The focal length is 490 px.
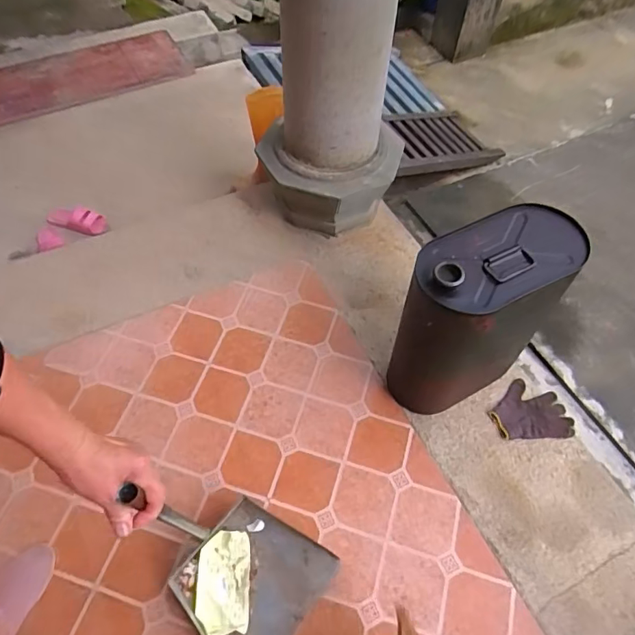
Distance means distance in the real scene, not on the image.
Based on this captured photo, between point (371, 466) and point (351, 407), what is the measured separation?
0.509ft

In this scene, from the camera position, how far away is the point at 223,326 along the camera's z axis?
55.11 inches

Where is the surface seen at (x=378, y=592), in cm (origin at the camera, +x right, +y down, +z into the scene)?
(13.0, 58.7, 106.0)

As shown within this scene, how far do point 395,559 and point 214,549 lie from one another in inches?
15.57

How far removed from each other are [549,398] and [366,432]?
1.702ft

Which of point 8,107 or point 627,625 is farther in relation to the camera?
point 8,107

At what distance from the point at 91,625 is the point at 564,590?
1.01m

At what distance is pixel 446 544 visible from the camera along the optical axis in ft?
3.65

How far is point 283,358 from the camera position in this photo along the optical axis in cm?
134.7

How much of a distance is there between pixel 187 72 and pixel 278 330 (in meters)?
1.59

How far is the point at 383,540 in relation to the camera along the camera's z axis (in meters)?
1.12

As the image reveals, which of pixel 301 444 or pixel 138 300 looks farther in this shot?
pixel 138 300

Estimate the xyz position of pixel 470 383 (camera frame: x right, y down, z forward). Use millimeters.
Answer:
(390, 169, 1256)

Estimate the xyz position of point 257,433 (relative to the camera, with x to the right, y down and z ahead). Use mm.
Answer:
(-151, 292, 1237)

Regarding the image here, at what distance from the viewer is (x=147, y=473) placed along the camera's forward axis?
0.52 metres

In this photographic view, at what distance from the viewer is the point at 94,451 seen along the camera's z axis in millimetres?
489

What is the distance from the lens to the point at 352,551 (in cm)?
110.3

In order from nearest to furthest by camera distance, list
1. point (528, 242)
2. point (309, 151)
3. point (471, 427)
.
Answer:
point (528, 242), point (471, 427), point (309, 151)

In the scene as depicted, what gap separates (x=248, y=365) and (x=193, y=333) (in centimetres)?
19.1

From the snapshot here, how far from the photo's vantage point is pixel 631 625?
105.7 centimetres

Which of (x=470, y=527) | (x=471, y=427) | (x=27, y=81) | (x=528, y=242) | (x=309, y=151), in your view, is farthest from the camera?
(x=27, y=81)

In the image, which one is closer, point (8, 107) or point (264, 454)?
point (264, 454)

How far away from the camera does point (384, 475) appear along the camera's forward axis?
120.0cm
